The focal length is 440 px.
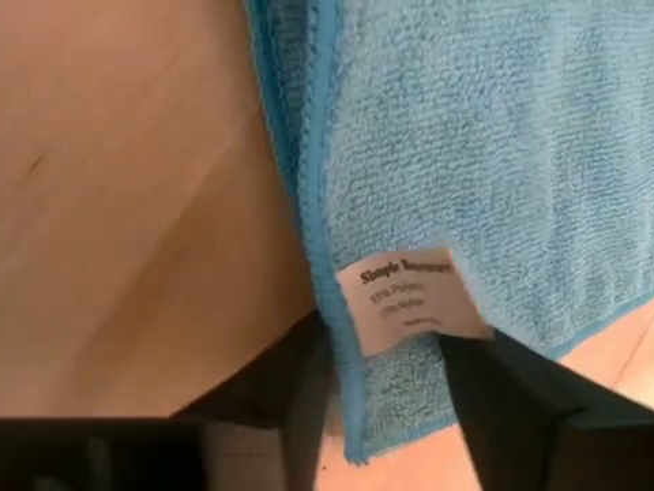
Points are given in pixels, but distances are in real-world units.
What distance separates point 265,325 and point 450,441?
78mm

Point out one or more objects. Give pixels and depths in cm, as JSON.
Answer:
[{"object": "white care label", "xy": [412, 300], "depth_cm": 9.0}]

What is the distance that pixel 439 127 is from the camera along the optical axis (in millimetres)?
102

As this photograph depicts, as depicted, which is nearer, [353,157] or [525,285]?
[353,157]

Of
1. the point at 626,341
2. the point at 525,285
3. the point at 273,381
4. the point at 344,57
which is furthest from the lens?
the point at 626,341

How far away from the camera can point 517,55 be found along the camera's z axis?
0.106m

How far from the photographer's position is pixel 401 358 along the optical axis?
10.2cm

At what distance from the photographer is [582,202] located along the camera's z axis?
129mm

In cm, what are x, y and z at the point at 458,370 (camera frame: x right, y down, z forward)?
(2.8, 2.6, 9.0)

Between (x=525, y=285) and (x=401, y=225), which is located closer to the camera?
(x=401, y=225)

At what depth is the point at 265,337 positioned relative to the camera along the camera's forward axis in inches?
3.90

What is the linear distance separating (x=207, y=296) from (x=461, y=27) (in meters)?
0.082

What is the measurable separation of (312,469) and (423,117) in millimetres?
77

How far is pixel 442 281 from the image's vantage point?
0.088 m

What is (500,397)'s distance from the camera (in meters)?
0.072

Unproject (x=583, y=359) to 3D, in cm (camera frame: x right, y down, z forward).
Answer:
(9.7, 4.3, 16.0)

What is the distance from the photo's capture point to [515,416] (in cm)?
6.7

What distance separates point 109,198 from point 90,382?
35mm
